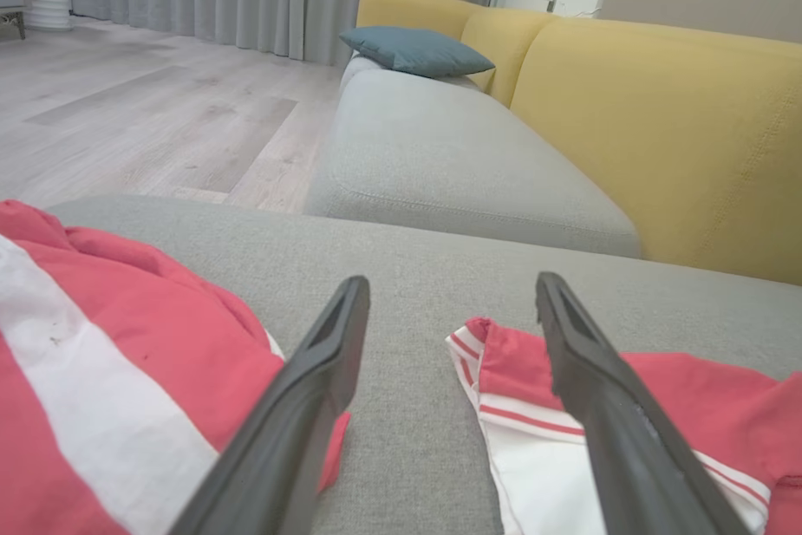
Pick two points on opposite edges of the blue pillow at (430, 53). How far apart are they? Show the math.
True size ≈ 64.6 cm
Opposite edges: (340, 35), (494, 66)
Size in pixels = √((494 − 340)² + (66 − 35)²) = 157 px
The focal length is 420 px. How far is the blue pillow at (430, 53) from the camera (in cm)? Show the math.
Distance = focal length × true size ÷ size in pixels = 420 × 64.6 ÷ 157 = 172.8 cm
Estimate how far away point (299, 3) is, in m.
3.14
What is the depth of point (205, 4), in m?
3.06
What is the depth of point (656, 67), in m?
0.83
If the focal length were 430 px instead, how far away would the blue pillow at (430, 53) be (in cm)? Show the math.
Distance = focal length × true size ÷ size in pixels = 430 × 64.6 ÷ 157 = 176.9 cm
